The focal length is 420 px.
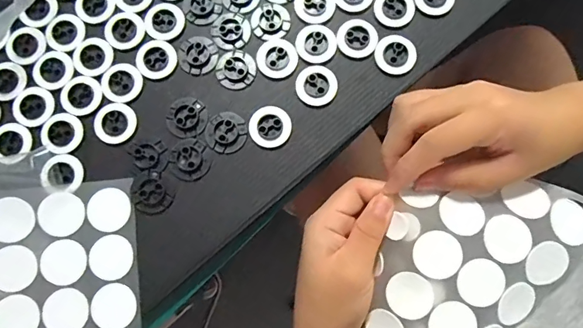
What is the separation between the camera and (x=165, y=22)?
29.9 cm

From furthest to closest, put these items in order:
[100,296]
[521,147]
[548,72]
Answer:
[548,72] > [100,296] > [521,147]

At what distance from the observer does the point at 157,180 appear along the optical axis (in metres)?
0.277

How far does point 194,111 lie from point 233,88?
1.22 inches

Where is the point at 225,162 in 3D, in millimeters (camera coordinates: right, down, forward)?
(-44, -1, 283)

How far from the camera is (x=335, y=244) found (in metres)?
0.264

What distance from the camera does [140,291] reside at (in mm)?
270

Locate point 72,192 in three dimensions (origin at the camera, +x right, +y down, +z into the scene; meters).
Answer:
(-0.143, 0.019, 0.276)

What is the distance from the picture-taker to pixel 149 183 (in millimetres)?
276

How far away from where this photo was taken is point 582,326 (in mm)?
222

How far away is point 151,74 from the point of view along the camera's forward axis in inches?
11.52

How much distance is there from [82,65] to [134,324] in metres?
0.177

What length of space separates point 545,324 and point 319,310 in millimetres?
128

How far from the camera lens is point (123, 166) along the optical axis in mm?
280

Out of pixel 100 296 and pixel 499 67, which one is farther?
pixel 499 67

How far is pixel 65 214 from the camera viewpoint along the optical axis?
0.894ft

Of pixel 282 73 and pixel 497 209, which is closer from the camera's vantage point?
pixel 497 209

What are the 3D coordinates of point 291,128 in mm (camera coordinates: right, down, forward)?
(0, -24, 287)

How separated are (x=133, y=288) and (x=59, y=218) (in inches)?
2.59

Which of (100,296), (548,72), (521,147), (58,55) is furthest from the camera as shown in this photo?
(548,72)

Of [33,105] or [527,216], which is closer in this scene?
[527,216]

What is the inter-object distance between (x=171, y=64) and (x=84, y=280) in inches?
6.03

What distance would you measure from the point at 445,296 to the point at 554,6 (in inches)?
30.97
